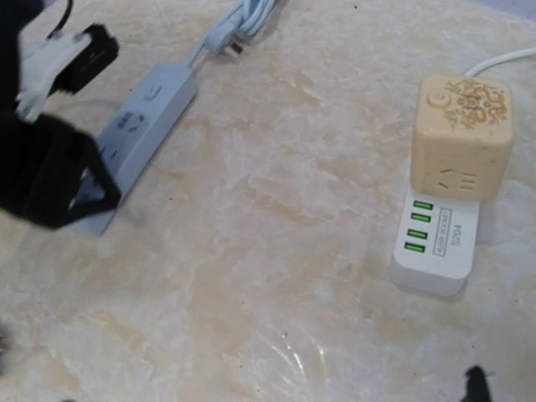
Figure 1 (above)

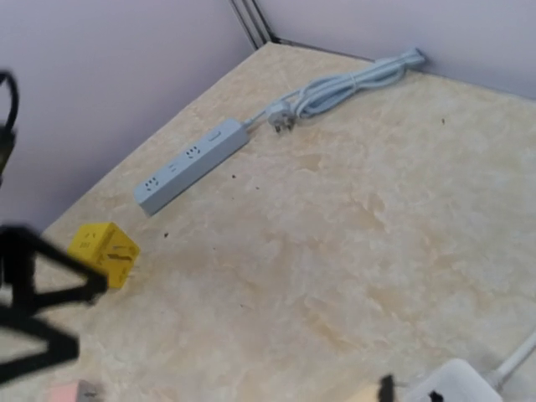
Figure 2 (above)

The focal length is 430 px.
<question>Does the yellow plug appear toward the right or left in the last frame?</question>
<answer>left</answer>
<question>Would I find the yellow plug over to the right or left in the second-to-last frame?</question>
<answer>right</answer>
